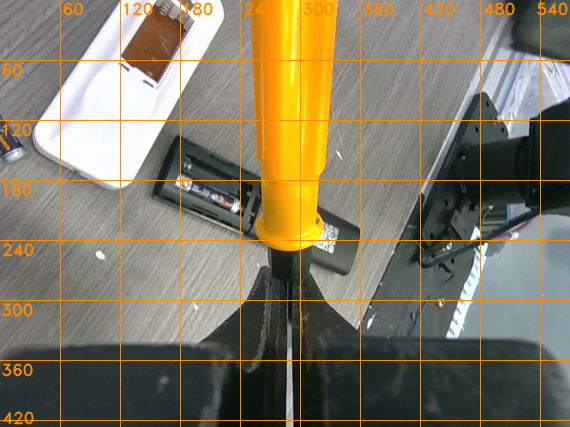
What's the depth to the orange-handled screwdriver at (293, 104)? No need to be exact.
approx. 84 mm
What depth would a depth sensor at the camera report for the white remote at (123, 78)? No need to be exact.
approx. 203 mm
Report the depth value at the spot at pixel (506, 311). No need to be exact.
approx. 448 mm
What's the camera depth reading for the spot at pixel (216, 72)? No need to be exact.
approx. 257 mm
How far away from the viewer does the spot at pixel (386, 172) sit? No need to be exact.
approx. 345 mm
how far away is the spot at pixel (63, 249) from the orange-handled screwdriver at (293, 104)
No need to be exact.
approx. 168 mm
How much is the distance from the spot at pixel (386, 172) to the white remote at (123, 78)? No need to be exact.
approx. 222 mm
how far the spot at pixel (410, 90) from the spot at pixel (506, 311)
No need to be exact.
approx. 277 mm
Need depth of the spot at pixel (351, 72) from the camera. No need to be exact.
approx. 328 mm
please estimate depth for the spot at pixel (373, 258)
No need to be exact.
approx. 329 mm
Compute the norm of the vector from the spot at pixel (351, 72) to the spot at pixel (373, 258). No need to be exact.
approx. 154 mm
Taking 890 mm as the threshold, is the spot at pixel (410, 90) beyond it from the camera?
no
